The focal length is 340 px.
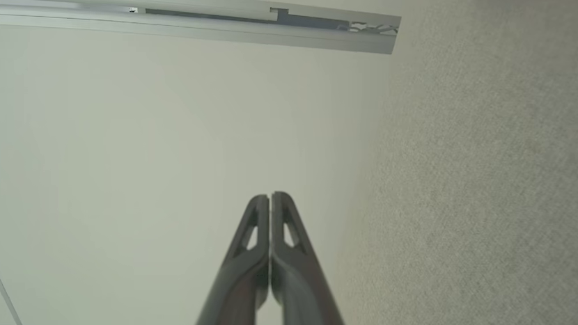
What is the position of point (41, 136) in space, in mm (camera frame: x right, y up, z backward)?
(-564, 59, -743)

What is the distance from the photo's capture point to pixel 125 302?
3.327ft

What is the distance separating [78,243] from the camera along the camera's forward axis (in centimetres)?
89.6

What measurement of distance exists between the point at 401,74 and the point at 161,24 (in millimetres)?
494

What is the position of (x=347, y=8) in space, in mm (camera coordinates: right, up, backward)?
(108, 290, -660)

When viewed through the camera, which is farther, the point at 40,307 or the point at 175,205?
the point at 40,307

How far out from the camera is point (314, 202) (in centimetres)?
87.0

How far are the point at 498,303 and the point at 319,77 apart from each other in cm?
58.8

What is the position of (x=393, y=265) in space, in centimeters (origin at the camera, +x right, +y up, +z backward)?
(9.6, -9.6, -32.4)

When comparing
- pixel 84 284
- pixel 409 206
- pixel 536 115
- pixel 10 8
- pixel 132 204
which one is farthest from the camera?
pixel 84 284

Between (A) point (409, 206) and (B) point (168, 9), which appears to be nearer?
(A) point (409, 206)

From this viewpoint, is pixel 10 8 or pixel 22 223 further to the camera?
pixel 22 223

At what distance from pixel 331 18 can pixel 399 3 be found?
126mm

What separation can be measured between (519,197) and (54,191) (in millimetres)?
947

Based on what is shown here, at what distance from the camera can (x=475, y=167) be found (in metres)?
0.220

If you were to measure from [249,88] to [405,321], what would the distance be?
55.0cm

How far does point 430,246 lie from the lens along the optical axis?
262 millimetres

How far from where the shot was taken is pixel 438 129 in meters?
0.267

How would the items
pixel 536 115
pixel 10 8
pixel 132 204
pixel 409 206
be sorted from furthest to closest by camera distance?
pixel 132 204 → pixel 10 8 → pixel 409 206 → pixel 536 115

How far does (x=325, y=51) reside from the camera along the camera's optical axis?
0.696 metres

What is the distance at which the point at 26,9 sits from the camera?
61.8cm

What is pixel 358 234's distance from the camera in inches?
17.45

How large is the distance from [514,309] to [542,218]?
0.051m
